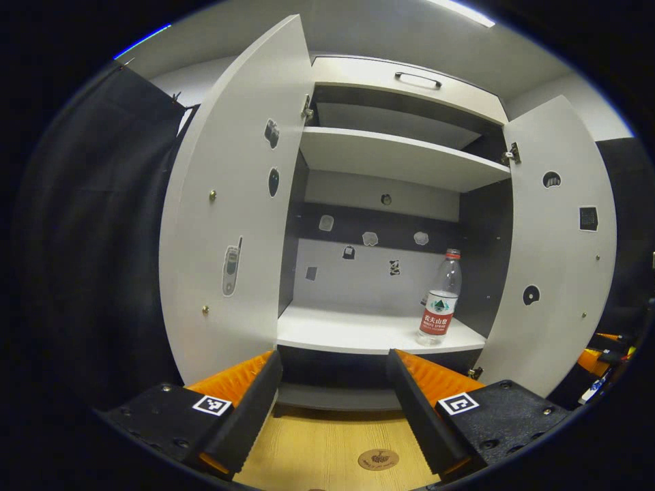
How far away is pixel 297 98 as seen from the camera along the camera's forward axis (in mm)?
281

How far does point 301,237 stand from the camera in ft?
2.130

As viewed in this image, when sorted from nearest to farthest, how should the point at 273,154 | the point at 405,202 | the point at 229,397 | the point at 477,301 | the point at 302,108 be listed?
the point at 229,397 < the point at 273,154 < the point at 302,108 < the point at 477,301 < the point at 405,202

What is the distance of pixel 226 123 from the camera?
13.4cm

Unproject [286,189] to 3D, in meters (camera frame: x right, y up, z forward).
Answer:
(-0.067, 0.102, 0.337)

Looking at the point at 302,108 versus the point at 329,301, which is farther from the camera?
the point at 329,301

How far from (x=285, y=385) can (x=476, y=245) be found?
25.77 inches

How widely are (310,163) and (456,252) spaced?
0.459 m

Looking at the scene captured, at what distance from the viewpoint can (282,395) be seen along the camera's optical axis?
38.2 cm

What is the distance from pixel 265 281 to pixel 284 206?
0.142m

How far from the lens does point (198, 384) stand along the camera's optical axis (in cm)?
7.8

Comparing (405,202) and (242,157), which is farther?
(405,202)

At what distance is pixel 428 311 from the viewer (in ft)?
1.256

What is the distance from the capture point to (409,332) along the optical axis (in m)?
0.449

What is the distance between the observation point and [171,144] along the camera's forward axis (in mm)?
726

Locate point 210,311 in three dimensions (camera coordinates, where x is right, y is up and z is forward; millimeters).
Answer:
(-97, -61, 153)

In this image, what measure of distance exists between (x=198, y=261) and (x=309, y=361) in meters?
0.560

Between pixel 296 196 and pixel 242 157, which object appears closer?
pixel 242 157

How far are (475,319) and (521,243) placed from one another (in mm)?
254

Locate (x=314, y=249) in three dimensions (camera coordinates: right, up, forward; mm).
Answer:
(-38, -13, 650)

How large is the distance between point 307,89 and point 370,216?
0.440 meters

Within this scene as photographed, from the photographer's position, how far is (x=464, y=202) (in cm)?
59.7

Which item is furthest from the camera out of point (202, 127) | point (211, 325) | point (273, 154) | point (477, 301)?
point (477, 301)
